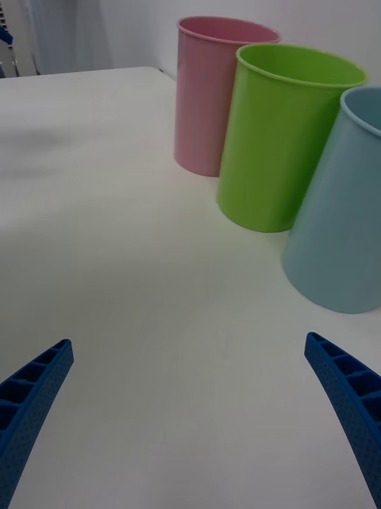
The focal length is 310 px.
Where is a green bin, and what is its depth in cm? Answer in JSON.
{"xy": [282, 136], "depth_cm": 38.0}
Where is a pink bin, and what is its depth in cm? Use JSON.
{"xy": [213, 92], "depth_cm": 47.6}
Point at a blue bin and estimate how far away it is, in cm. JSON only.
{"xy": [343, 215], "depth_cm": 31.9}
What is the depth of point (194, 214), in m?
0.507
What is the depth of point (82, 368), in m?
0.320
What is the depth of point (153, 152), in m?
0.629
